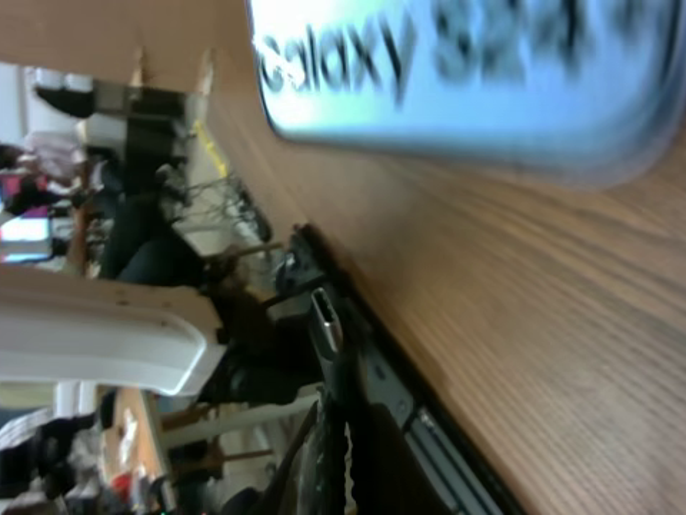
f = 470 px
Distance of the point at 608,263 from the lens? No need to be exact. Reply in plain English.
25 centimeters or so.

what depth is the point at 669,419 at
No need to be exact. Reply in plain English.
It's 23 centimeters away.

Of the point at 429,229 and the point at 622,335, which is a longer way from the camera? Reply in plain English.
the point at 429,229

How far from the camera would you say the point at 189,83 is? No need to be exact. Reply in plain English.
I'd say 79 centimeters.

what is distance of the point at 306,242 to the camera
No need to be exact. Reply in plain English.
50 centimeters, roughly.

